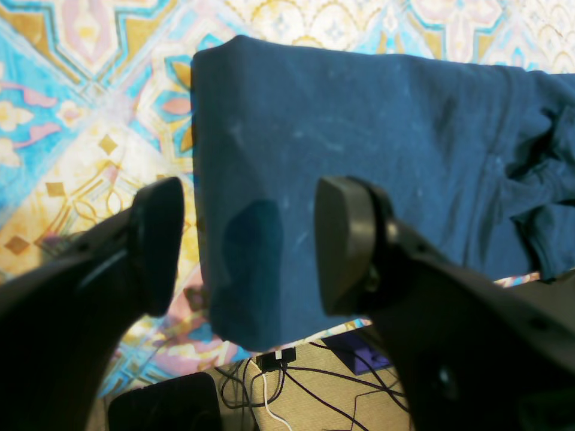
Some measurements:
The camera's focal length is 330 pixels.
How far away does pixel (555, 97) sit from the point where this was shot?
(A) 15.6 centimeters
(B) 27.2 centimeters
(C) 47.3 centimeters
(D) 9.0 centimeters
B
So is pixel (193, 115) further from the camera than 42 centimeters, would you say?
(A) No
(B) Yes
A
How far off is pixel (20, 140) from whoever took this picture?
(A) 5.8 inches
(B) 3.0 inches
A
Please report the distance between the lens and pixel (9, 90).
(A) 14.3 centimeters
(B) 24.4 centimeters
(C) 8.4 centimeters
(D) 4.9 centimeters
A
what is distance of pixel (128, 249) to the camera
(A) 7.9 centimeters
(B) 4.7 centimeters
A
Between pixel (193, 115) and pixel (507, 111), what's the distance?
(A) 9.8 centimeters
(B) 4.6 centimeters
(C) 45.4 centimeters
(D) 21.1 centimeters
D
